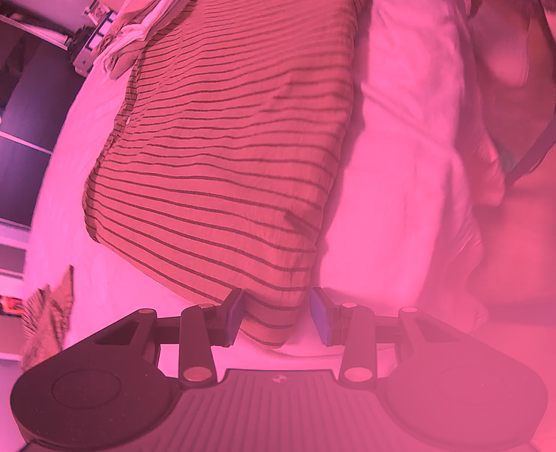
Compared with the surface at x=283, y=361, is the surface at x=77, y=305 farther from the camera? yes
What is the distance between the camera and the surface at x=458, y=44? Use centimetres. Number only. 14.5
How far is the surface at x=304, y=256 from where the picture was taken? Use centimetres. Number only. 15.0
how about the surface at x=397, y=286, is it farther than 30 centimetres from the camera no
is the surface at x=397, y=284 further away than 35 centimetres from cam no
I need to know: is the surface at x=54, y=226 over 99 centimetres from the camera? no
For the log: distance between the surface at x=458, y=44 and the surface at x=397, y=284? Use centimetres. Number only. 19.4
